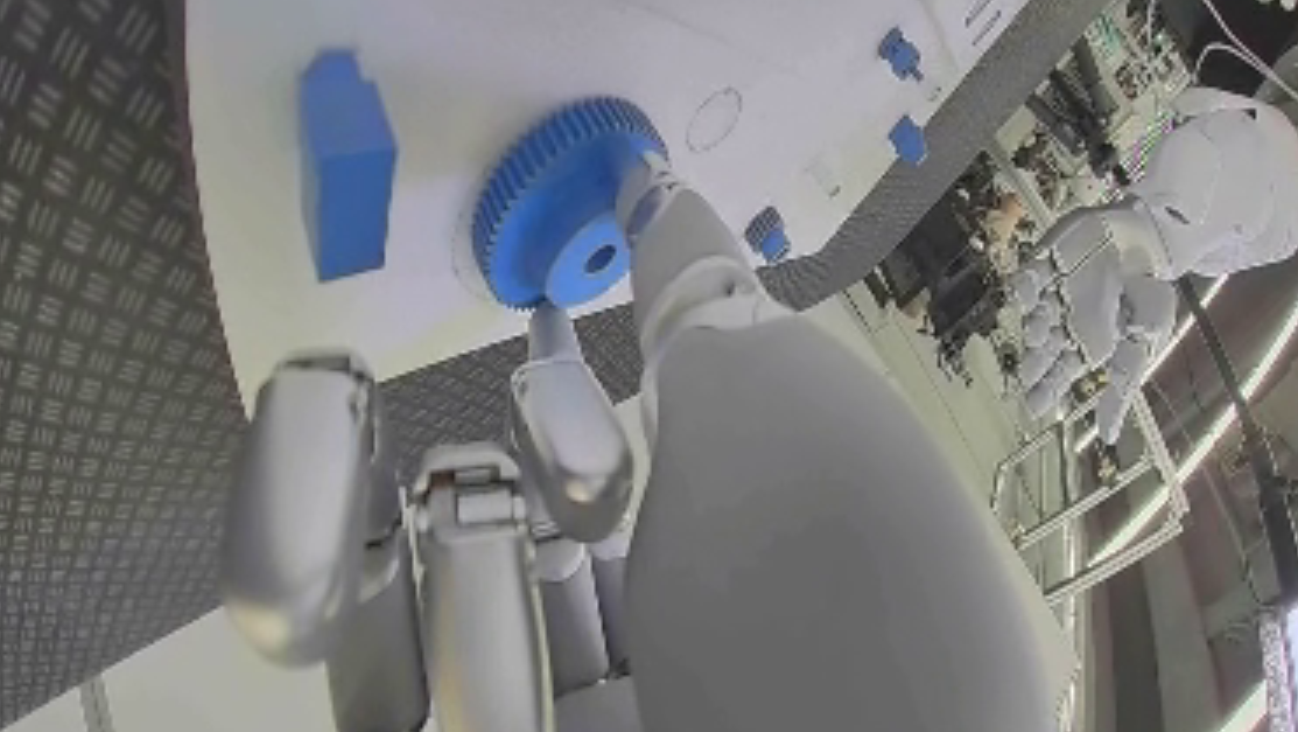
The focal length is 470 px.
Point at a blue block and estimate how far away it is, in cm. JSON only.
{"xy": [341, 159], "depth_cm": 5.4}
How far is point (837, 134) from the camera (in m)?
0.233
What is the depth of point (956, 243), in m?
1.633
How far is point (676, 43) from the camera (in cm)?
11.6
